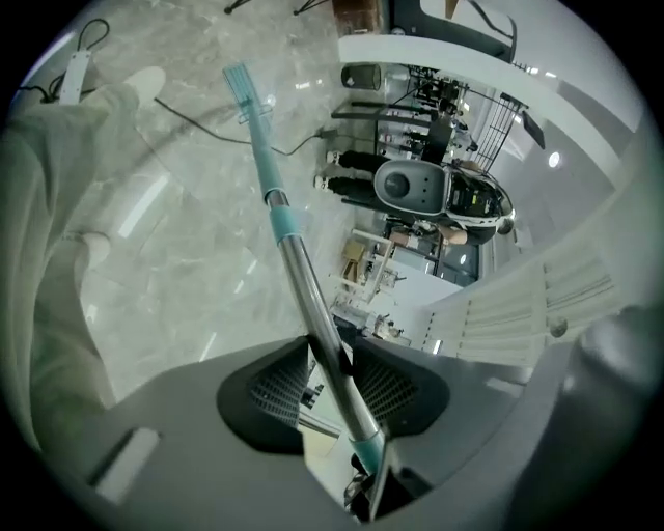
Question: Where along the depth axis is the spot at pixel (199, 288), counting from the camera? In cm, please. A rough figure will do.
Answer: 59 cm

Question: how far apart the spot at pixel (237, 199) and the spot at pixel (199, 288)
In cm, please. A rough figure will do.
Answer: 44 cm

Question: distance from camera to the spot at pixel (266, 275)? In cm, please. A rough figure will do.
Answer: 102 cm

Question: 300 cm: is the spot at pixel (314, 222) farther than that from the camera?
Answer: No

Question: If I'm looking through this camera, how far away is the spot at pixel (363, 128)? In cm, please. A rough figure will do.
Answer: 147 cm

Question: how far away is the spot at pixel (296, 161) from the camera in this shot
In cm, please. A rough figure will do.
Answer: 85 cm

